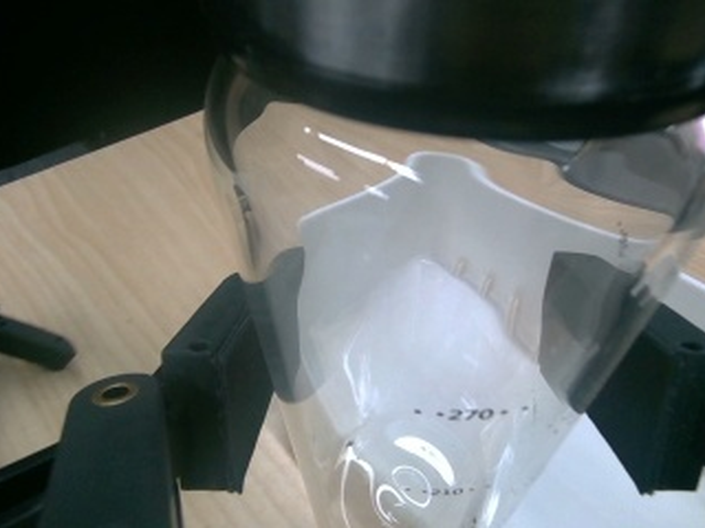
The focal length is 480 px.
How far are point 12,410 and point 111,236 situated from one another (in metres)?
0.137

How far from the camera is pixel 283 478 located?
0.764ft

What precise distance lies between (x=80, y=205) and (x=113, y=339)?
0.146 m

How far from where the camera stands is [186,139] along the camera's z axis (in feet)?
1.481

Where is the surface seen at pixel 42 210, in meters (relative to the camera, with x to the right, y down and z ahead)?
(-0.240, -0.042, 0.383)

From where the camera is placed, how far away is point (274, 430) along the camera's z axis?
250 mm

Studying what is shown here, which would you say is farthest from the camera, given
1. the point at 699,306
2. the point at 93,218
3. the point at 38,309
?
the point at 93,218

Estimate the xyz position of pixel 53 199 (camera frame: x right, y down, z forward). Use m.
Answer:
(-0.236, -0.052, 0.392)

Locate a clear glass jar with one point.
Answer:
(465, 331)

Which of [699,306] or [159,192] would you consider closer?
[699,306]

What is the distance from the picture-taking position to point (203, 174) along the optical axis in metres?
0.410

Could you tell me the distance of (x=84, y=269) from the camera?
33.6 cm

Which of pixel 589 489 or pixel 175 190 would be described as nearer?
pixel 589 489

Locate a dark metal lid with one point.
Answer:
(485, 56)

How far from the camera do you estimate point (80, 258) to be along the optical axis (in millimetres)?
345

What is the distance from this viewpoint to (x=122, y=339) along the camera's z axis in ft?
0.965

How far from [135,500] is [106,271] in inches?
12.66

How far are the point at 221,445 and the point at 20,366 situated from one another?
274 mm

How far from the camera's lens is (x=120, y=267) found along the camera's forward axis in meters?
0.336
